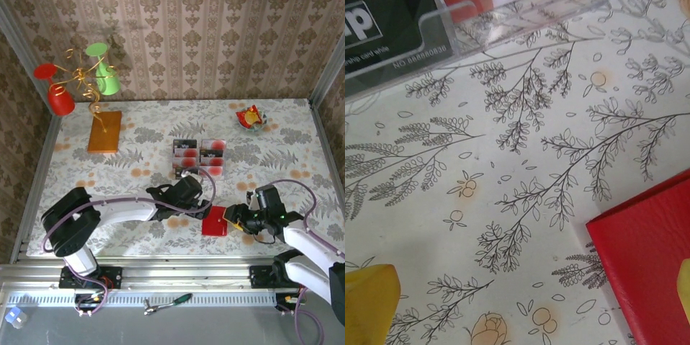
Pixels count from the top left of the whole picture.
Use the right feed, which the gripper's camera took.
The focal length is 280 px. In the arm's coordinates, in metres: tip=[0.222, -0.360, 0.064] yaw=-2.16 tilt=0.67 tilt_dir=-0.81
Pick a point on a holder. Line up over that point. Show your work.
Holder: at (660, 245)
Spot straight below the gripper: (521, 261)
Error right in the image ≈ 0.066 m
Error up in the image ≈ 0.007 m
Image right, in the arm's axes = (cos(yaw), sin(yaw)) = (cos(-2.16), sin(-2.16)) = (-0.556, -0.831)
Image up, in the arm's axes = (-sin(yaw), cos(yaw)) = (0.831, -0.556)
Move = error right · image right + error up · image up = 0.066 · (-0.556, -0.831) + 0.007 · (0.831, -0.556) = (-0.031, -0.059) m
New position = tip + move = (0.222, -0.360) + (-0.031, -0.059) = (0.191, -0.419) m
Distance to move = √((-0.031)² + (-0.059)²) = 0.067 m
Lined up to begin with (within 0.02 m)? 0.067 ≥ 0.02, so no
